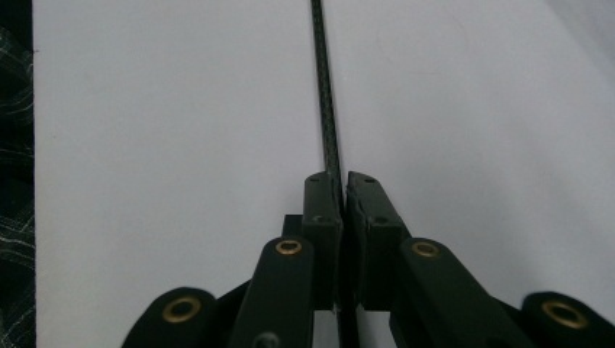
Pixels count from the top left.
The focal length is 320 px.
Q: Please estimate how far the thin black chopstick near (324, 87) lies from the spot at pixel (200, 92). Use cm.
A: Estimated: 5 cm.
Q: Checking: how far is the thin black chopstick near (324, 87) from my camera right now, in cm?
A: About 13 cm from the camera.
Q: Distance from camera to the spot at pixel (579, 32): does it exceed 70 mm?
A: yes
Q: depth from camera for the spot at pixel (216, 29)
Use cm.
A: I'd estimate 14 cm.
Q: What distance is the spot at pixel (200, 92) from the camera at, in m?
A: Around 0.13 m.
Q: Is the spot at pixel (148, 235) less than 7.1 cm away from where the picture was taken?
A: no
